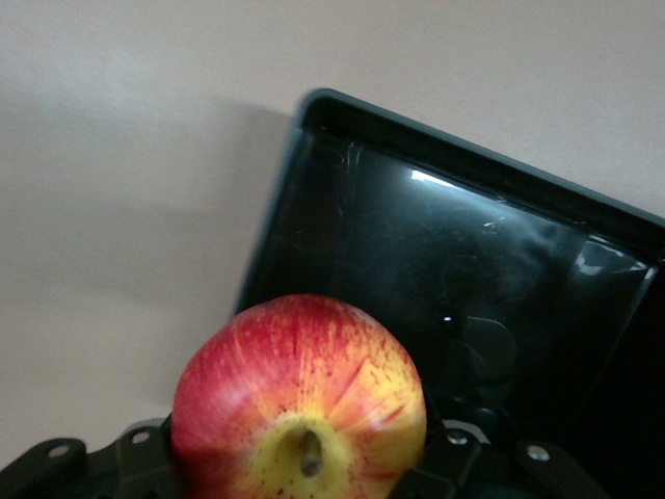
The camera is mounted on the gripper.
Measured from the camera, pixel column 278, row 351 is 99 millimetres away.
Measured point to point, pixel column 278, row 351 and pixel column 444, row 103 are 248 millimetres apart.
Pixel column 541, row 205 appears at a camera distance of 299 millimetres.
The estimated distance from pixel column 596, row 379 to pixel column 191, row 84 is 405 millimetres.
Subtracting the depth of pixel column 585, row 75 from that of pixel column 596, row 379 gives 61 millimetres.
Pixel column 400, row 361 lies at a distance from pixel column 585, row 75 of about 290 millimetres.
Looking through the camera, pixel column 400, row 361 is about 109 millimetres away.
